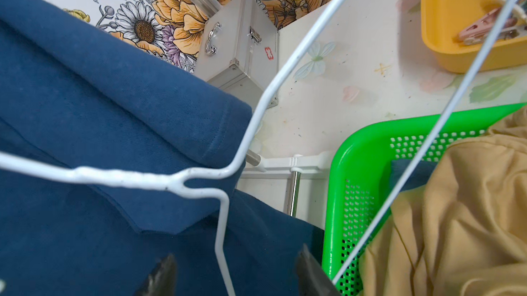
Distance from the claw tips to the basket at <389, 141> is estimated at 12 inches.
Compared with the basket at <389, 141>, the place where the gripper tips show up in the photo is lower.
